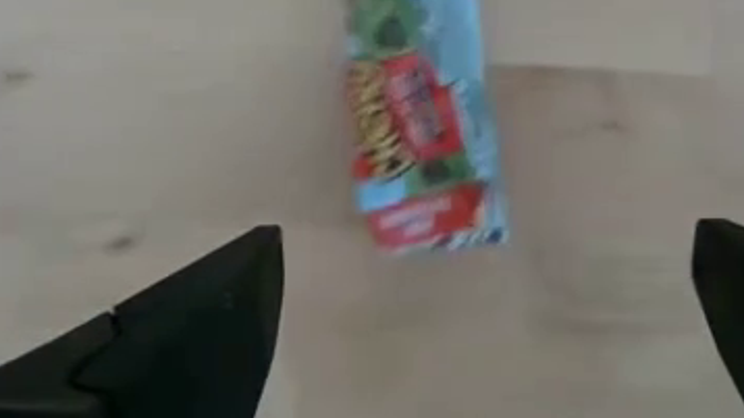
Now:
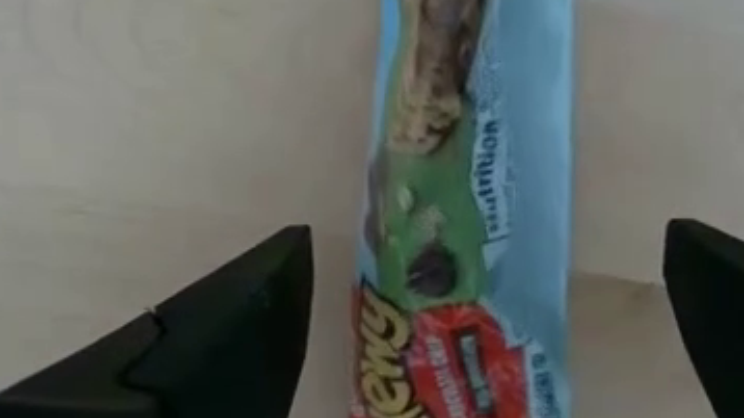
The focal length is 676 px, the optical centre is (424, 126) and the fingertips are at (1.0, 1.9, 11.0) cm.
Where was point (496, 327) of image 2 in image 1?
[434, 73]
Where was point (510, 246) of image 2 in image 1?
[439, 33]
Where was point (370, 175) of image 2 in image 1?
out of view
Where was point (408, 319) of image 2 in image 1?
[379, 66]
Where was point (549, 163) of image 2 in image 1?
out of view
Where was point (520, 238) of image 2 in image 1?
[446, 30]
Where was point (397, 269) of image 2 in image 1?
[370, 37]
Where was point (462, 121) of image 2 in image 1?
out of view
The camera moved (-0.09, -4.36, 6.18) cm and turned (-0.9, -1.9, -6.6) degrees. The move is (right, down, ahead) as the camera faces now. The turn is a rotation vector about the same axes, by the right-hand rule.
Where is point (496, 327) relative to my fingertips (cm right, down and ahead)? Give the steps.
In image 1: (434, 73)
Lens distortion: small
Without the rotation = (434, 73) rotated by (0.9, 1.9, 6.6) degrees = (463, 65)
Parallax in y = 65 - 327 = -262 px
Pixels from centre = 65 - 126 = -61 px
Depth = (focal length · move down - pixels from centre · move ahead) / parallax = (676 · (-4.36) - (-61) · 6.18) / (-262) = (-2947.36 - (-376.98)) / (-262) = -2570.38 / (-262) = 9.8 cm
Right of the camera = (x - centre x) · depth / focal length = (496 - 424) · 9.8 / 676 = 1.0 cm
Down from the camera = (y - centre y) · depth / focal length = (327 - 126) · 9.8 / 676 = 2.9 cm
Offset = (right, down, depth) - fingertips = (1.0, 2.9, 9.8) - (1.0, 1.9, 11.0) = (0.0, 1.0, -1.2) cm
Would the fingertips close on that exact spot? yes
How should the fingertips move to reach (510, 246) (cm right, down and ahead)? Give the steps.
In image 1: (439, 33)
Lens distortion: small
Without the rotation = (439, 33) rotated by (0.9, 1.9, 6.6) degrees = (473, 26)
Parallax in y = 26 - 246 = -220 px
Pixels from centre = 26 - 126 = -100 px
Depth = (focal length · move down - pixels from centre · move ahead) / parallax = (676 · (-4.36) - (-100) · 6.18) / (-220) = (-2947.36 - (-618)) / (-220) = -2329.36 / (-220) = 10.6 cm
Right of the camera = (x - centre x) · depth / focal length = (510 - 424) · 10.6 / 676 = 1.3 cm
Down from the camera = (y - centre y) · depth / focal length = (246 - 126) · 10.6 / 676 = 1.9 cm
Offset = (right, down, depth) - fingertips = (1.3, 1.9, 10.6) - (1.0, 1.9, 11.0) = (0.3, 0.0, -0.4) cm
Would the fingertips close on that exact spot? yes
